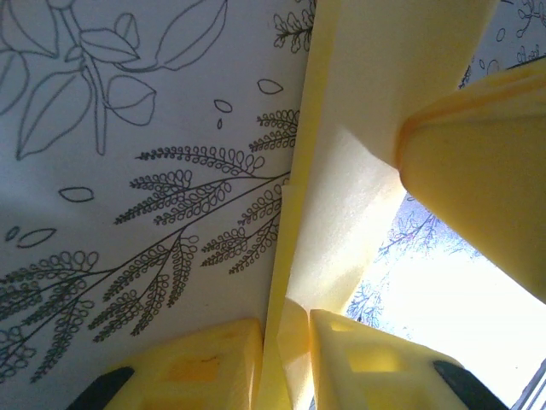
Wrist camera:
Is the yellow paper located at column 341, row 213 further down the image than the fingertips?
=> No
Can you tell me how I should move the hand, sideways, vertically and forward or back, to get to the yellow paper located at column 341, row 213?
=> Right 1.7 centimetres, up 2.9 centimetres, forward 1.4 centimetres
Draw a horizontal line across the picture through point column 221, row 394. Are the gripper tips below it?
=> No
